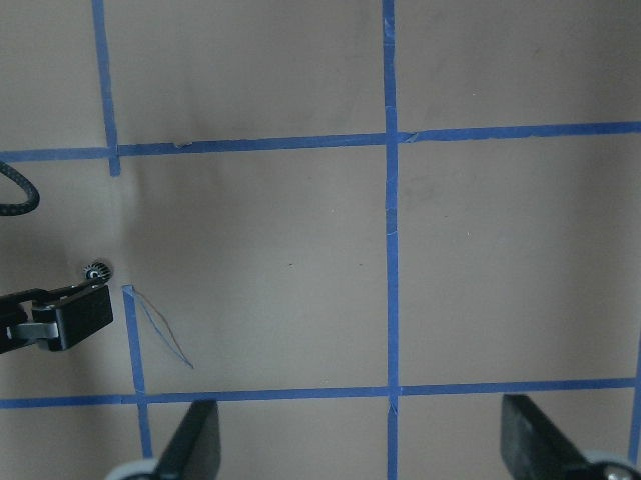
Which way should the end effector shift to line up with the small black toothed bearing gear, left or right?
Left
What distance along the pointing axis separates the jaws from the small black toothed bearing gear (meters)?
0.269 m
